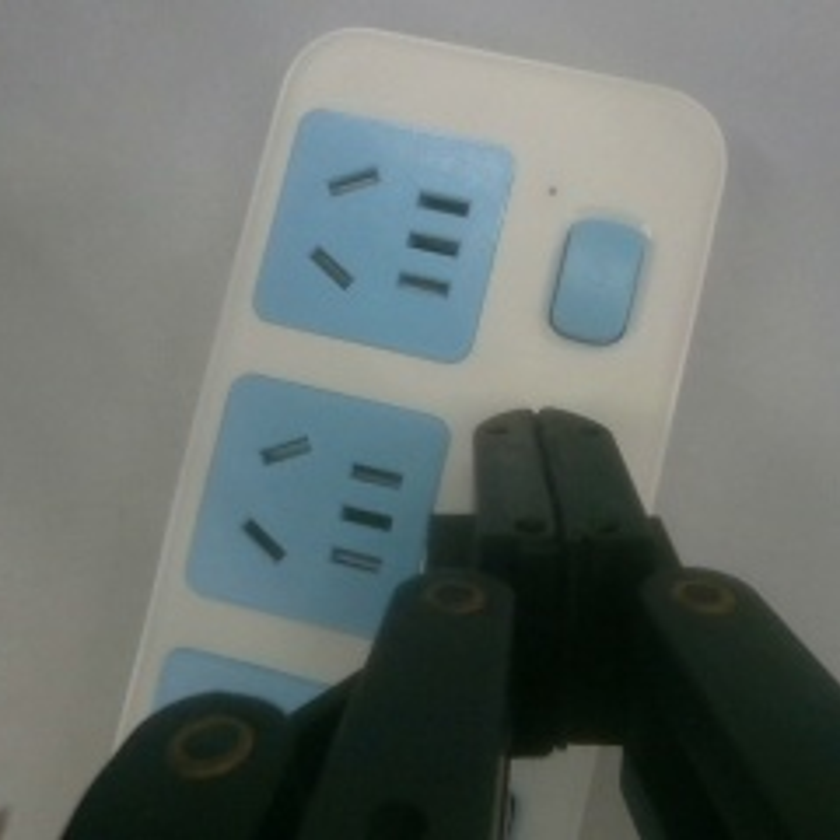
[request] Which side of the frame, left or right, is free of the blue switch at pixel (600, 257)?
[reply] left
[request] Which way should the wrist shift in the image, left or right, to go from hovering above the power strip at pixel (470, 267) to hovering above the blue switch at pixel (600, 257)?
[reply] right
